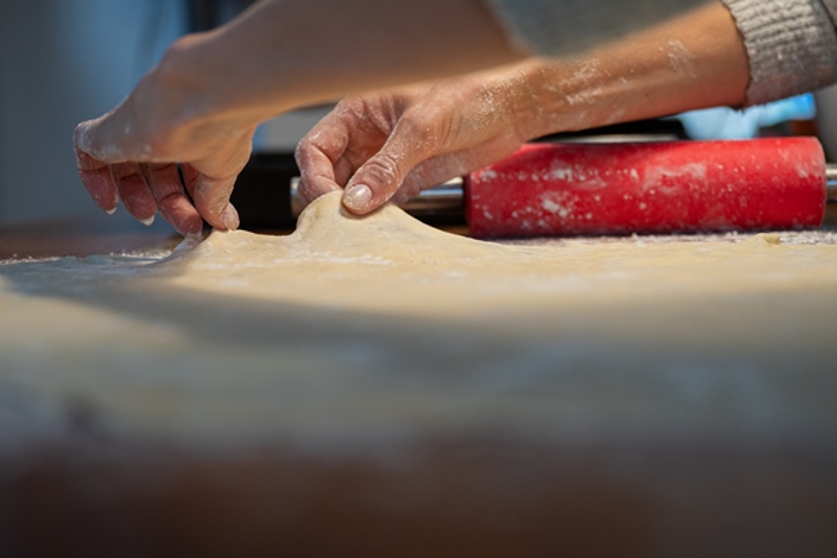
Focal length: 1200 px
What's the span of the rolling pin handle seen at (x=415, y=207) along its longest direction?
approximately 11.8cm
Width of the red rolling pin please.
approximately 5.8cm
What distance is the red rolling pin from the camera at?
approximately 77.8cm
